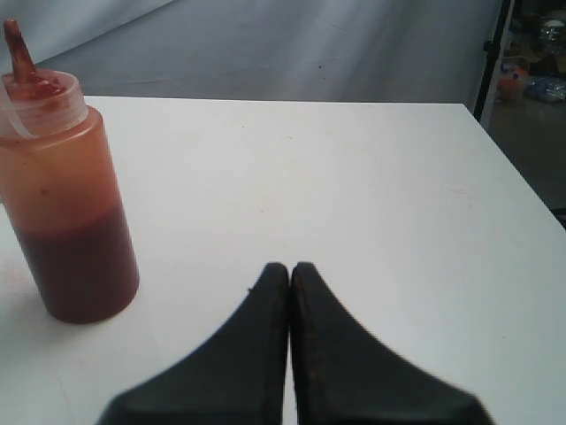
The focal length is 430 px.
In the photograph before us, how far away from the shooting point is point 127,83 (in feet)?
4.060

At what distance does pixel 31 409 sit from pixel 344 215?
32.2 centimetres

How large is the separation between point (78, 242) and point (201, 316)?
4.59 inches

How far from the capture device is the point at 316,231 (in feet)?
1.488

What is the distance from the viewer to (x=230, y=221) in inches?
18.14

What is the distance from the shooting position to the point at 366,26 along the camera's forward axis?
127.1 centimetres

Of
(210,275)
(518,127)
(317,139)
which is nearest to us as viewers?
(210,275)

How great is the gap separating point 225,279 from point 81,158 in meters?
0.176

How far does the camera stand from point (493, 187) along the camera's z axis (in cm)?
53.5

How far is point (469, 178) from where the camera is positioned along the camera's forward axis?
550 millimetres

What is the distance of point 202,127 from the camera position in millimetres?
634

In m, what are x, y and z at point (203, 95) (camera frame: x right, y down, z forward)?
(-0.236, -0.294, 1.294)

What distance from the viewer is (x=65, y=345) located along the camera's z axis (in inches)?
13.10

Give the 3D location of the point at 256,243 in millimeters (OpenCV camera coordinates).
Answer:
(-26, 49, 434)

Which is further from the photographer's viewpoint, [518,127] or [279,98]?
[518,127]

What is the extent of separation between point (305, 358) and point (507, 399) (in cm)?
30.4

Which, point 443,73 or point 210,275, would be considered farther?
point 443,73
